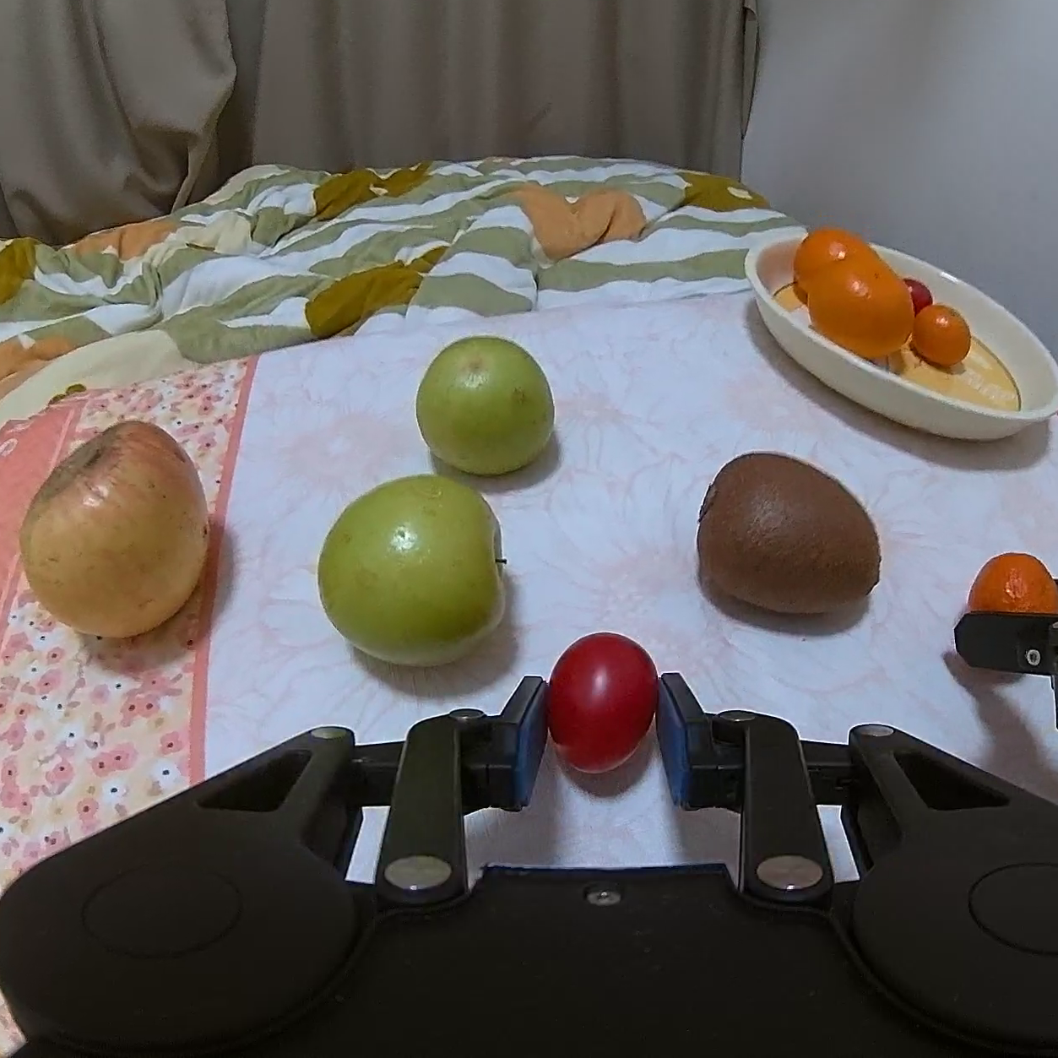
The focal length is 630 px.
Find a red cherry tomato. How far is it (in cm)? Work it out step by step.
Location: (603, 682)
Edges: (599, 771), (604, 632)
Apparent span = √((604 − 599)² + (771 − 632)²) = 139 px
True span ≈ 3.3 cm
Depth = focal length × true span ÷ apparent span = 630 × 3.3 ÷ 139 = 15.0 cm
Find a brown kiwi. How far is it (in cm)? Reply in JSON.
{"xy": [785, 541], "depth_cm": 18.3}
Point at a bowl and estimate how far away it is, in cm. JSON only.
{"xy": [1011, 385], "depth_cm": 31.8}
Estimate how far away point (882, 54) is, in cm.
74.8
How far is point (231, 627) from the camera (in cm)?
18.2
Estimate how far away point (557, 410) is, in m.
0.27
